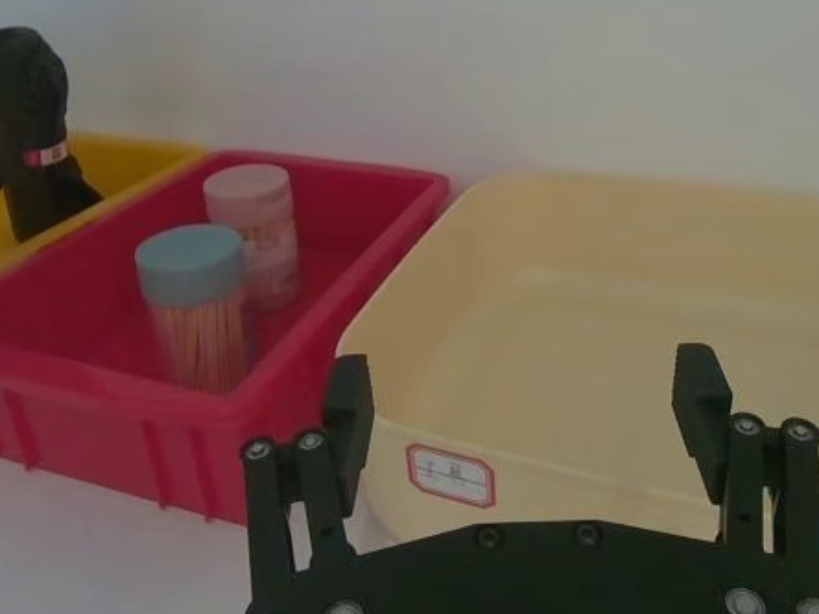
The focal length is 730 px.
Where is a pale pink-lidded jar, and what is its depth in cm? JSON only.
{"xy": [246, 196], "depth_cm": 41.2}
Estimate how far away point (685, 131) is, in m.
0.43
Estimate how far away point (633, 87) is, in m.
0.43
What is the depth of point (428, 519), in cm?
26.2
